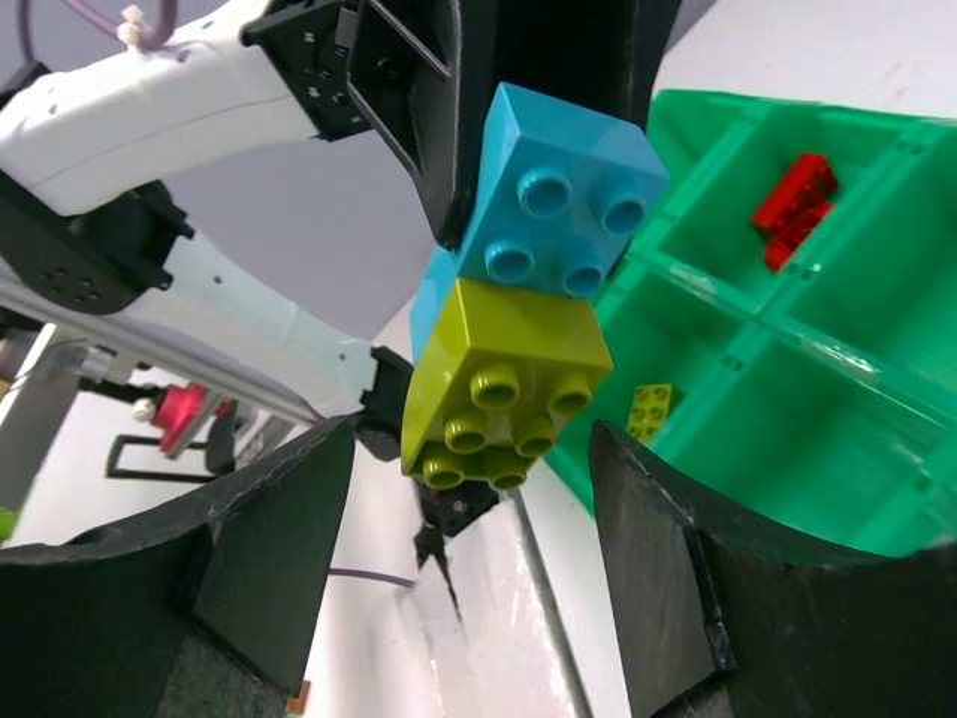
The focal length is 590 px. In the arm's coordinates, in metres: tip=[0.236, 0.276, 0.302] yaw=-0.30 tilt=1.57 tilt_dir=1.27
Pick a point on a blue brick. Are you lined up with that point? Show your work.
Blue brick: pixel (561, 202)
Spot straight below the gripper: (856, 640)
Offset right in the picture ≈ 0.057 m (measured in the arm's xy plane; from this camera angle, the point appears left of the landing spot)
Offset up in the picture ≈ 0.006 m
Picture right, in the arm's axes = (cos(yaw), sin(yaw)) = (cos(-0.30), sin(-0.30)) = (0.955, -0.296)
Picture up, in the arm's axes = (-sin(yaw), cos(yaw)) = (0.296, 0.955)
Move = offset right × picture right + offset up × picture up = 0.057 × (0.955, -0.296) + 0.006 × (0.296, 0.955) = (0.056, -0.011) m
Target = tip + move = (0.236, 0.276) + (0.056, -0.011) = (0.292, 0.265) m
Length of the move = √(0.056² + (-0.011)²) = 0.057 m
Lined up (within 0.02 m)? 0.057 ≥ 0.02, so no
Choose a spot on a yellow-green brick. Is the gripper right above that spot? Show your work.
Yellow-green brick: pixel (506, 382)
Spot straight below the gripper: (856, 640)
Offset right in the picture ≈ 0.034 m (measured in the arm's xy plane; from this camera angle, the point appears left of the landing spot)
Offset up in the picture ≈ -0.016 m (measured in the arm's xy plane; from this camera angle, the point appears above the landing spot)
Picture right, in the arm's axes = (cos(yaw), sin(yaw)) = (cos(-0.30), sin(-0.30)) = (0.955, -0.296)
Picture up, in the arm's axes = (-sin(yaw), cos(yaw)) = (0.296, 0.955)
Move = offset right × picture right + offset up × picture up = 0.034 × (0.955, -0.296) + (-0.016) × (0.296, 0.955) = (0.028, -0.025) m
Target = tip + move = (0.236, 0.276) + (0.028, -0.025) = (0.264, 0.251) m
Length of the move = √(0.028² + (-0.025)²) = 0.038 m
Lined up (within 0.02 m)? 0.038 ≥ 0.02, so no
